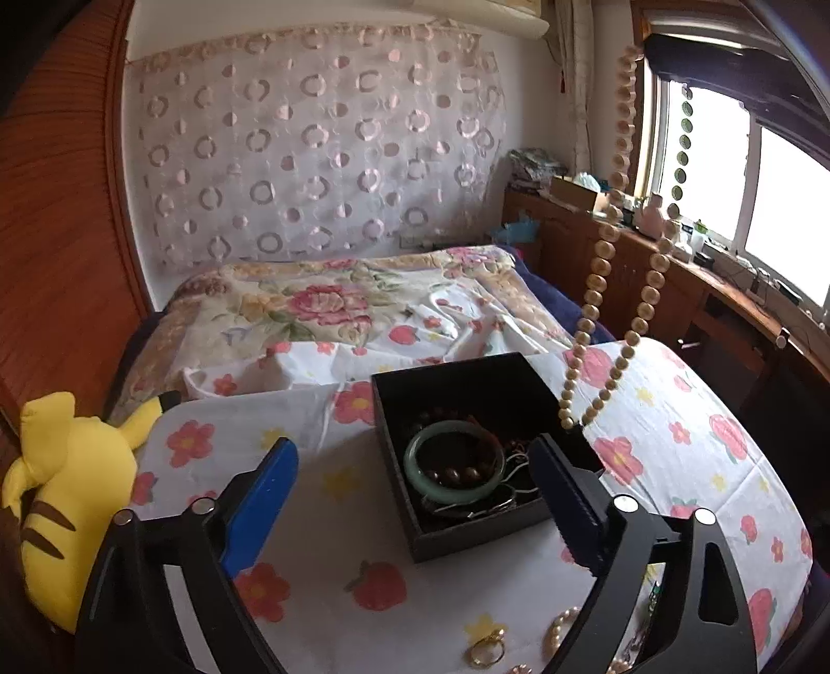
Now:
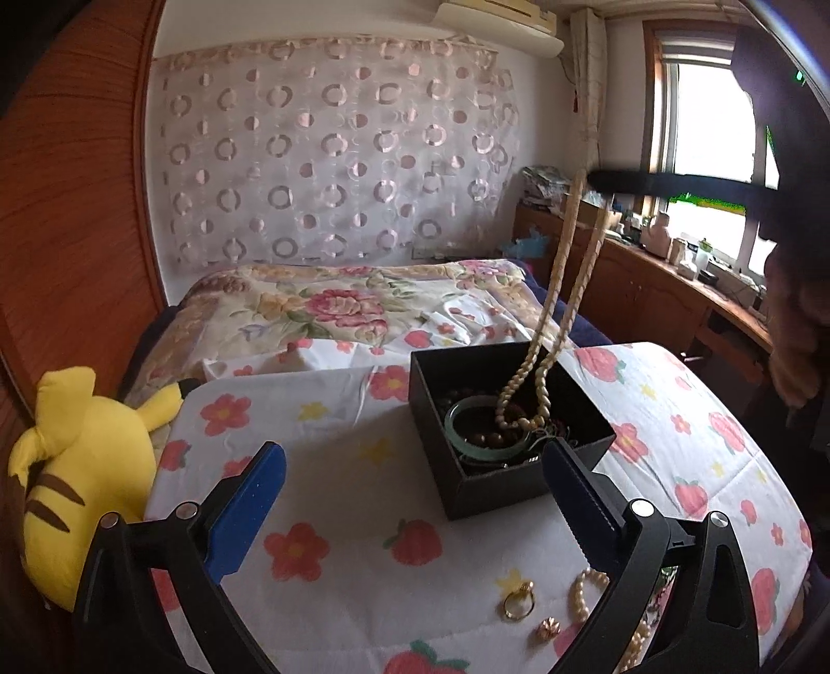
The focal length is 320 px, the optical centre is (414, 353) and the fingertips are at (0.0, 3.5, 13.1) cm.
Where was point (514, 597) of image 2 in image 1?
[483, 643]
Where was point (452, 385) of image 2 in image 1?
[422, 407]
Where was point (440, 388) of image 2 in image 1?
[408, 410]
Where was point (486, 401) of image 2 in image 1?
[457, 426]
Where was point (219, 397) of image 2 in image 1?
[184, 424]
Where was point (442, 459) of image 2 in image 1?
[402, 499]
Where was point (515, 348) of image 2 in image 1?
[489, 362]
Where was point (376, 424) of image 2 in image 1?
[340, 451]
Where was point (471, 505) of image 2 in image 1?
[438, 548]
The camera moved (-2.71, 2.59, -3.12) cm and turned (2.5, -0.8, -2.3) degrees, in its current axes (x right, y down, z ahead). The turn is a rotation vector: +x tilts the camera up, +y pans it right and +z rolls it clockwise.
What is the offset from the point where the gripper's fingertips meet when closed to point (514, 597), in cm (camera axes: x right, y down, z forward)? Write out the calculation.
In image 1: (483, 643)
Lens distortion: too large to triangulate
Depth by eye ≈ 15.1 cm
Right of the camera ≈ 6.3 cm
Down from the camera ≈ 15.4 cm
From the fingertips = (right, down, depth) - fingertips = (6.3, 15.4, 15.1) - (0.0, 3.5, 13.1) = (6.3, 11.9, 2.0) cm
Between the fingers? no
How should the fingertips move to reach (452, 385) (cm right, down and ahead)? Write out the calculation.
In image 1: (422, 407)
Lens distortion: small
Without the rotation = (422, 407) rotated by (-2.5, 0.8, 2.3) degrees = (424, 422)
Disparity in y = 422 - 385 = 37 px
Pixels from centre = 422 - 353 = 69 px
Depth = (focal length × move down - pixels from centre × move ahead) / disparity = (320 × 2.59 - 69 × (-3.12)) / 37 = (828.8 - (-215.28)) / 37 = 1044.08 / 37 = 28.2 cm
Right of the camera = (x - centre x) × depth / focal length = (452 - 414) × 28.2 / 320 = 3.3 cm
Down from the camera = (y - centre y) × depth / focal length = (385 - 353) × 28.2 / 320 = 2.8 cm
From the fingertips = (right, down, depth) - fingertips = (3.3, 2.8, 28.2) - (0.0, 3.5, 13.1) = (3.3, -0.7, 15.1) cm
Between the fingers? no
